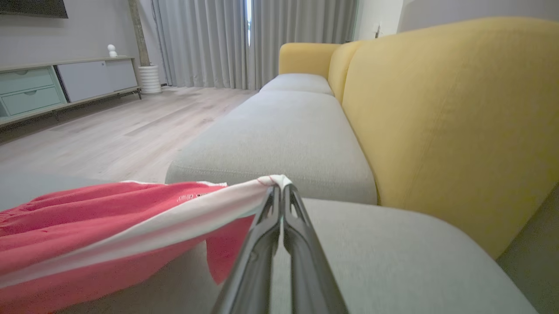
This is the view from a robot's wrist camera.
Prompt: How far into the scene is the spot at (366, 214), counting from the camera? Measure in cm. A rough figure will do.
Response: around 36 centimeters

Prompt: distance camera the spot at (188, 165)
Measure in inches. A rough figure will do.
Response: around 22 inches

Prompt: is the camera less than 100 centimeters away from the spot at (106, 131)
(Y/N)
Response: N

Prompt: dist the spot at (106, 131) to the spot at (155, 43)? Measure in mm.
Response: around 2392 millimeters

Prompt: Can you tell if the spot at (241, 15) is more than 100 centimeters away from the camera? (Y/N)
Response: Y

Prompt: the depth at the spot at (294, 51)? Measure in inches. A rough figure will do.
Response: around 96 inches

